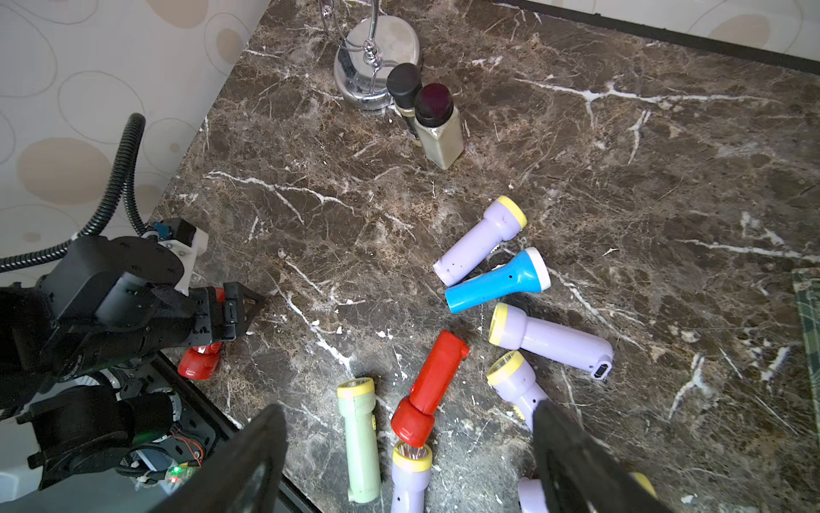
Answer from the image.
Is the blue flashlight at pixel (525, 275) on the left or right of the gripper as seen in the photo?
Right.
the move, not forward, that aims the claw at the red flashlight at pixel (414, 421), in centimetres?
Right by 0.5 cm / down by 20.8 cm.
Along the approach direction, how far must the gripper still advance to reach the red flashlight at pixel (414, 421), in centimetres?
Roughly 14.6 cm.
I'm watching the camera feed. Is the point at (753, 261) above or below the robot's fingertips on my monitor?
Above.
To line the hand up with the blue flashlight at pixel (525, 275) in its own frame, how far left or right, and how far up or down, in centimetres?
Right by 12.6 cm / down by 7.1 cm.
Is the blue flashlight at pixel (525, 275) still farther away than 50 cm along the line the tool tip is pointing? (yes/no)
No.
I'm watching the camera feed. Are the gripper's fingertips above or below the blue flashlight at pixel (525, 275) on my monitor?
Below.
